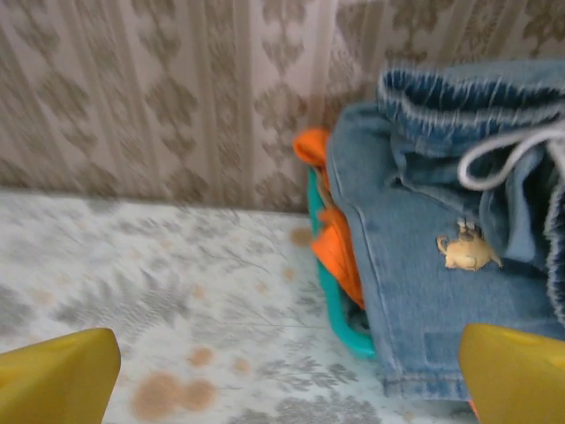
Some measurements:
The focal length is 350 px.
Measured point to point, the small yellowish tag near 468,252 and the white drawstring near 477,183 are 5.6 centimeters apart.
The depth of the spot at 332,127 is 45.8 centimeters.
Subtracting the depth of the spot at 320,353 from that of the spot at 193,190 gives 16.0 centimeters.
